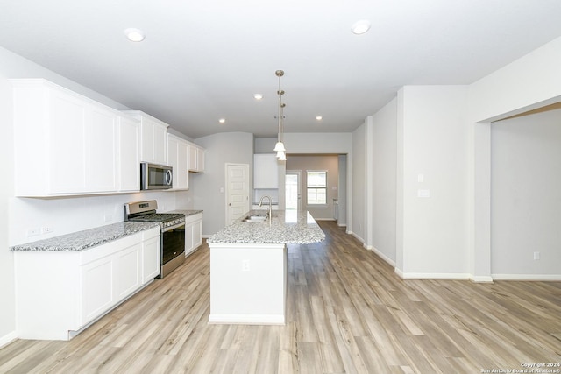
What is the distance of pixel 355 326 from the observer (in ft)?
8.24

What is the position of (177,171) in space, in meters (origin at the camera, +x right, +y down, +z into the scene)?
(-2.01, -0.31, 4.92)

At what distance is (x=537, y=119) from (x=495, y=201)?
4.42 feet

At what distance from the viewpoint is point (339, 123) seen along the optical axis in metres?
5.84

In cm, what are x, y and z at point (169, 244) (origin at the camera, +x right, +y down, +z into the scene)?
(-176, 92, 400)

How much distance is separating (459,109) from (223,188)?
16.8 ft

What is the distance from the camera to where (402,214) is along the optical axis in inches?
150

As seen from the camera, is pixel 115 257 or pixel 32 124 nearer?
pixel 32 124

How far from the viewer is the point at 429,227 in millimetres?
3754

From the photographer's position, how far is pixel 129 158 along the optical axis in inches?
135

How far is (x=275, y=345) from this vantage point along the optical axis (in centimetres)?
223

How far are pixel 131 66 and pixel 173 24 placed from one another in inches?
39.2

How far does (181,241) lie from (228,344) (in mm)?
2567

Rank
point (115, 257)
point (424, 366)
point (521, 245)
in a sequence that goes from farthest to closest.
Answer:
point (521, 245), point (115, 257), point (424, 366)

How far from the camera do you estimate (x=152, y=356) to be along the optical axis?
2.09 m

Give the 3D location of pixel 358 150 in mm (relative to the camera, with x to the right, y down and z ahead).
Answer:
(1967, -923, 6312)

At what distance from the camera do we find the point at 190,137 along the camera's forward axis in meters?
6.57

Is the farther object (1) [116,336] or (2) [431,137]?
(2) [431,137]

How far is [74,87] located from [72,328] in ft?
8.91

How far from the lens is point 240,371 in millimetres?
1909

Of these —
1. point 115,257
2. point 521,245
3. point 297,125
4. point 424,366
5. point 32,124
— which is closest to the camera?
point 424,366

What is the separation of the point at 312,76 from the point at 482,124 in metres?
2.58

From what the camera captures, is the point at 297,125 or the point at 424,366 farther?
the point at 297,125
